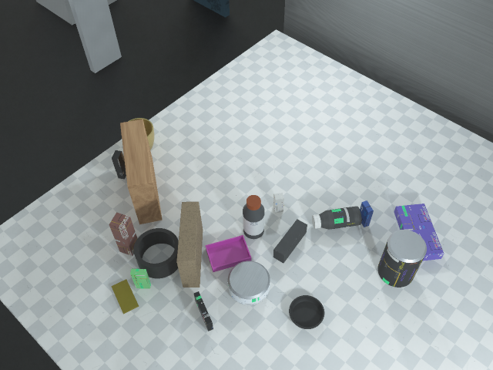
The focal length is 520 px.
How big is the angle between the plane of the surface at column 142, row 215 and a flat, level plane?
approximately 90°
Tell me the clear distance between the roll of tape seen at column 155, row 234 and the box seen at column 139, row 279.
approximately 14 millimeters
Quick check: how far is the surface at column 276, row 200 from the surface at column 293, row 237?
approximately 92 millimeters
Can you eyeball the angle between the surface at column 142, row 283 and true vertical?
approximately 0°
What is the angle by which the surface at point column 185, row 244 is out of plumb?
approximately 90°
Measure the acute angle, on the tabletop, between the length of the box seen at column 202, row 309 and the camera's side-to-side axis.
approximately 66°
